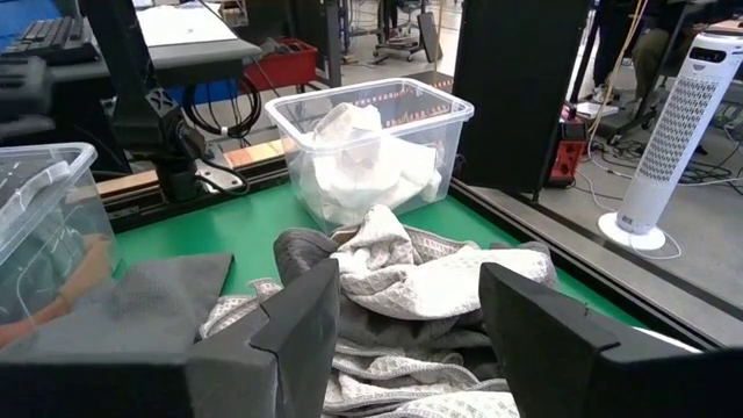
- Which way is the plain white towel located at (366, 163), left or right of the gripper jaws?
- left
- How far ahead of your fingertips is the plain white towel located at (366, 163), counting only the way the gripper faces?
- around 38.2 cm
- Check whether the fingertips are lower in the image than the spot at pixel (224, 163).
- yes
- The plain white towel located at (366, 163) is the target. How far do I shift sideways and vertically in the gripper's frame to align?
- 2.5 cm to the left, 5.9 cm down
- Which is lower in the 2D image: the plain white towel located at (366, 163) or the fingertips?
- the fingertips
